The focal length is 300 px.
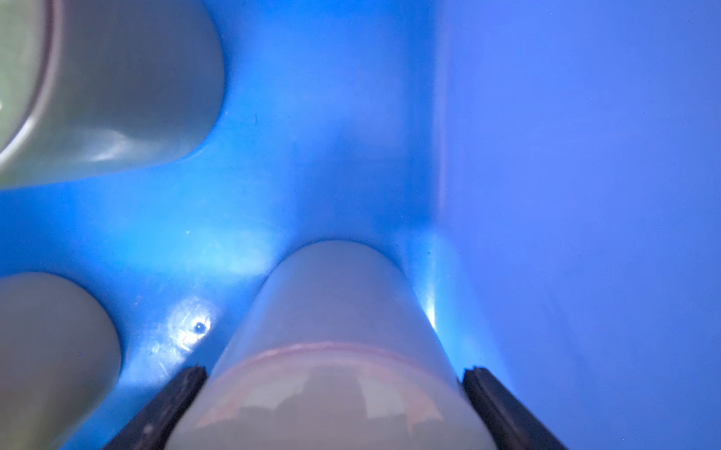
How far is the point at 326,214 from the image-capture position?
145mm

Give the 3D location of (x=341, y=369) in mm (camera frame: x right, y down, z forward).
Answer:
(-4, 28, 63)

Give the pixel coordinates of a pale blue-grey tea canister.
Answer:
(333, 300)

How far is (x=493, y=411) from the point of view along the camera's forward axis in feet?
0.244

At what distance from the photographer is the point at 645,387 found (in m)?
0.173

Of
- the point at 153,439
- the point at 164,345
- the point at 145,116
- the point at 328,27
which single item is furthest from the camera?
the point at 164,345

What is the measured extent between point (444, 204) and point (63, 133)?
0.444ft

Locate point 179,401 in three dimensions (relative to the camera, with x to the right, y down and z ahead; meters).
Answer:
(-0.043, 0.039, 0.070)

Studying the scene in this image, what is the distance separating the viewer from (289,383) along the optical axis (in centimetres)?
6.1

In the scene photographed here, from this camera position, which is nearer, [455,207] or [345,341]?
[345,341]

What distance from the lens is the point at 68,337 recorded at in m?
0.126

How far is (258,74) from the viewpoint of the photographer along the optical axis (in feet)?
0.426

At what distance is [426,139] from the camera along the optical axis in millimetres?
139

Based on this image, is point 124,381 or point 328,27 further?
point 124,381

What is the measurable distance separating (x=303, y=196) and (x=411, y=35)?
8.1 centimetres

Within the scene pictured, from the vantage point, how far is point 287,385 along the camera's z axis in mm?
61

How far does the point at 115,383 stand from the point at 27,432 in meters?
0.053

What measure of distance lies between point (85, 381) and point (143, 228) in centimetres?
6.8
